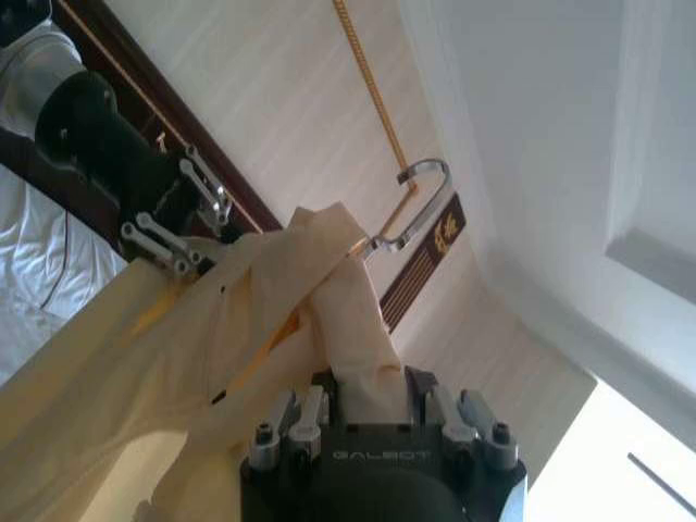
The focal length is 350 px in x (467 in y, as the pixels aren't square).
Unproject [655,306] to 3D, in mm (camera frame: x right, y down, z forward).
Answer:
(1926, 190, 2217)

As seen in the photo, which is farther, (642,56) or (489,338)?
(489,338)

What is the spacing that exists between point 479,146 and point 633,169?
0.977 metres

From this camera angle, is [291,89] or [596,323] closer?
[291,89]

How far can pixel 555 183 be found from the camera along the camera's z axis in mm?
2235

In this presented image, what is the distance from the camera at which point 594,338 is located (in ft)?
9.764

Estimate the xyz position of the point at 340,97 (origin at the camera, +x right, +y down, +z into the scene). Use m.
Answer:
(-0.055, -0.688, 1.918)

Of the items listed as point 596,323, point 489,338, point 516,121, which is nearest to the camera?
point 516,121

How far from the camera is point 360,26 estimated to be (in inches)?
72.76

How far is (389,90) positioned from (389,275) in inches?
40.89

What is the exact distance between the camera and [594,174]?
1948mm

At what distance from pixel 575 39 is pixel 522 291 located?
7.353ft

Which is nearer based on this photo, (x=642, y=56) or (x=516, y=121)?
(x=642, y=56)

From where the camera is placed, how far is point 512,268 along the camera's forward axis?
11.265 ft

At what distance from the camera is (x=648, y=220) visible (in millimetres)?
2005

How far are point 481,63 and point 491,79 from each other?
0.312 ft

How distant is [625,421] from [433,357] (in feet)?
5.599

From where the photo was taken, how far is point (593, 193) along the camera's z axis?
2.038 metres

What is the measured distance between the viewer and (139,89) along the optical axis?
4.299 feet

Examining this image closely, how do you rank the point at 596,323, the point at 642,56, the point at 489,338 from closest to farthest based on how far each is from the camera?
the point at 642,56 → the point at 596,323 → the point at 489,338

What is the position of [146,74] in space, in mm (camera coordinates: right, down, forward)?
(-765, -537, 1312)

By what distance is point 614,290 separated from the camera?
95.63 inches

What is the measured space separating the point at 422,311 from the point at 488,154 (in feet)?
3.831
